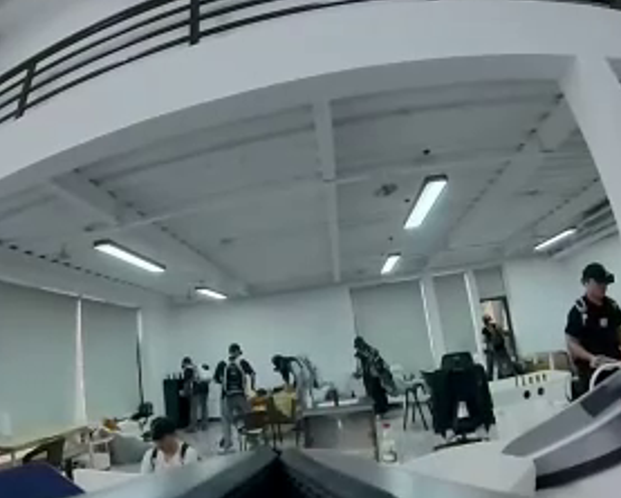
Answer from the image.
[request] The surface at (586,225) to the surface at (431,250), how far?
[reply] 279.9 cm
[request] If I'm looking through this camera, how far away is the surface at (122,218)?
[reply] 275.9 cm
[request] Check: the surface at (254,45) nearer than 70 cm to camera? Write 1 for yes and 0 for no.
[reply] 0
